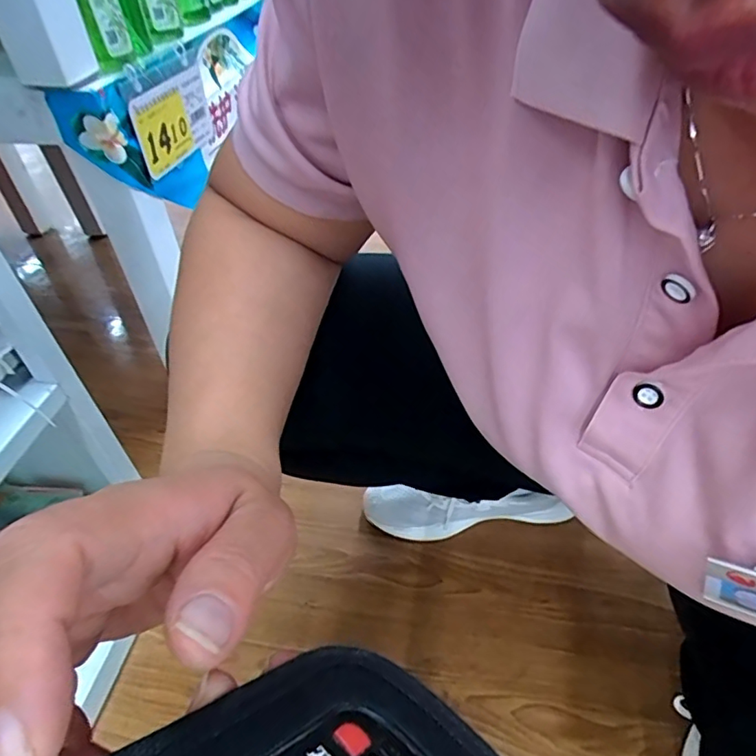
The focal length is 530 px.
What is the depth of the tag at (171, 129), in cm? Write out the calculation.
Edges: (196, 64), (154, 180)
Actual size: about 13.6 cm
Apparent size = sqrt((196 - 154)^2 + (180 - 64)^2) = 123 px
Distance from the camera = focal length * actual size / apparent size = 530 * 13.6 / 123 = 58.6 cm
